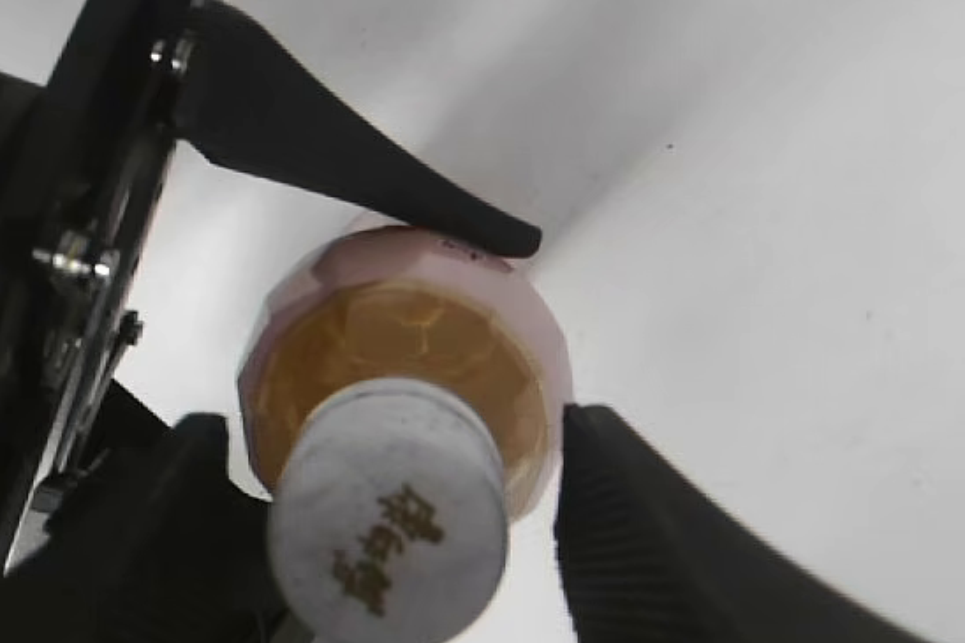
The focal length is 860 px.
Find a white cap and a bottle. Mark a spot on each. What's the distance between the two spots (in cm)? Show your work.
White cap: pixel (388, 518), depth ≈ 10.1 cm
Bottle: pixel (404, 384), depth ≈ 11.5 cm
Offset in the image plane ≈ 1.4 cm
Depth offset = 11.5 - 10.1 = 1.4 cm
Distance = √(offset in the image plane² + depth offset²) = √(1.4² + 1.4²) = 2.0 cm
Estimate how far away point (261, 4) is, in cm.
31.2
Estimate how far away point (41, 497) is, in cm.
15.7
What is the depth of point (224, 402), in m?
0.34
